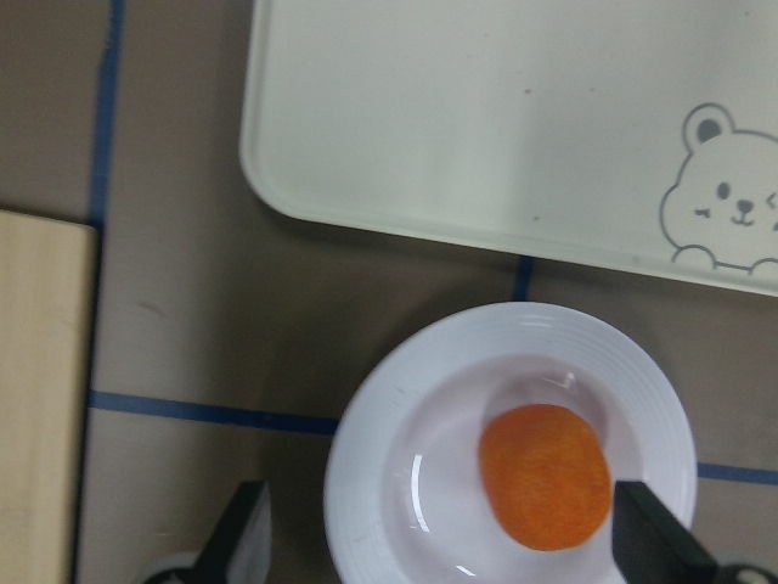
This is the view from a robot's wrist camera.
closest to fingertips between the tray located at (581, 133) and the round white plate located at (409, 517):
The round white plate.
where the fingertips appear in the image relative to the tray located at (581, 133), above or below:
Below.
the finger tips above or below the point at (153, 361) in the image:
Below.
